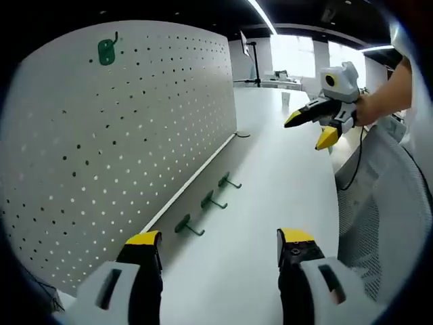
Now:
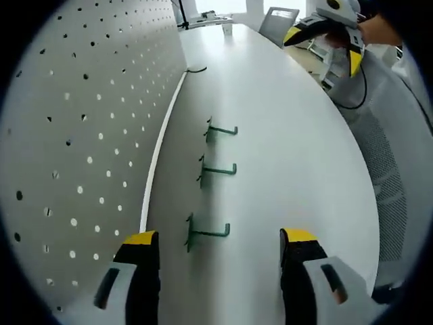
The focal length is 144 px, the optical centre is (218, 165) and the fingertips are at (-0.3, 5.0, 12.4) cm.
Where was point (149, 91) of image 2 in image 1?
[190, 140]
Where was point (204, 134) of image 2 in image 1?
[219, 181]
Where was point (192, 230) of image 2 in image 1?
[185, 223]
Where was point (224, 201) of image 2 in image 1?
[209, 219]
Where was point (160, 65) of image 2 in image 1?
[210, 119]
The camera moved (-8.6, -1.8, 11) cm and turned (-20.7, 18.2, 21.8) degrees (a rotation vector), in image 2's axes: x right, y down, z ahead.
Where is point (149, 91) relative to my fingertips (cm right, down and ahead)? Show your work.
In image 1: (190, 140)
Lens distortion: too large to triangulate
Depth ≈ 17.0 cm
Right of the camera ≈ -10.0 cm
Down from the camera ≈ -10.8 cm
From the fingertips = (right, down, depth) - fingertips = (-10.0, -10.8, 17.0) - (-0.3, 5.0, 12.4) = (-9.7, -15.8, 4.6) cm
Between the fingers? no
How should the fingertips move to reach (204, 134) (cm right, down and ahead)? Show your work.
In image 1: (219, 181)
Lens distortion: small
Corrected for the turn = (219, 181) rotated by (20.7, -18.2, -21.8) degrees = (168, 136)
Disparity in x = 168 - 204 = -36 px
Pixels from centre = 168 - 218 = -50 px
Depth = (focal length * move right - pixels from centre * move ahead) / disparity = (144 * (-8.6) - (-50) * 11) / (-36) = (-1238.4 - (-550)) / (-36) = -688.4 / (-36) = 19.1 cm
Right of the camera = (x - centre x) * depth / focal length = (204 - 218) * 19.1 / 144 = -1.9 cm
Down from the camera = (y - centre y) * depth / focal length = (134 - 165) * 19.1 / 144 = -4.1 cm
From the fingertips = (right, down, depth) - fingertips = (-1.9, -4.1, 19.1) - (-0.3, 5.0, 12.4) = (-1.6, -9.1, 6.7) cm
Between the fingers? no
